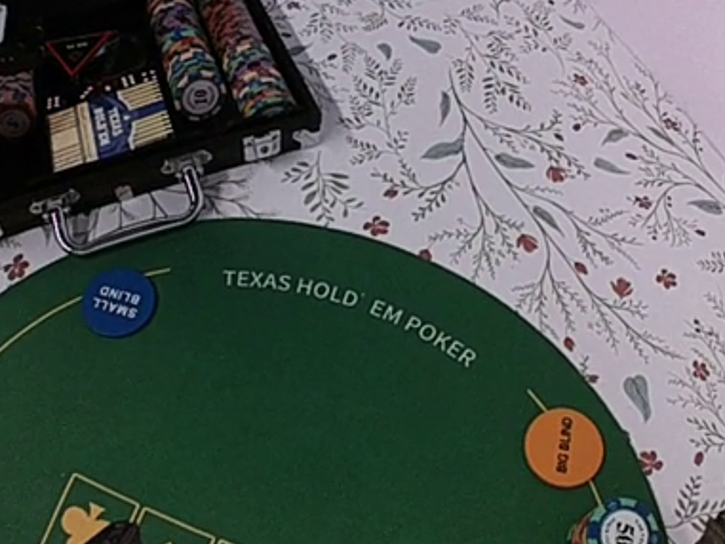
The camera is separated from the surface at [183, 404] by 0.358 m.
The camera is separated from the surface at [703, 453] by 0.361 m.
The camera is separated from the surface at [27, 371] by 0.358 m.
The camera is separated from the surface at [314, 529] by 0.327 m.
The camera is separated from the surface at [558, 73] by 0.547 m.
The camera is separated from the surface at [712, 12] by 0.467 m.
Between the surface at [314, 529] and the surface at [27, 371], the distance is 0.195 m.
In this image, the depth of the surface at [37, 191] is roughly 0.391 m.
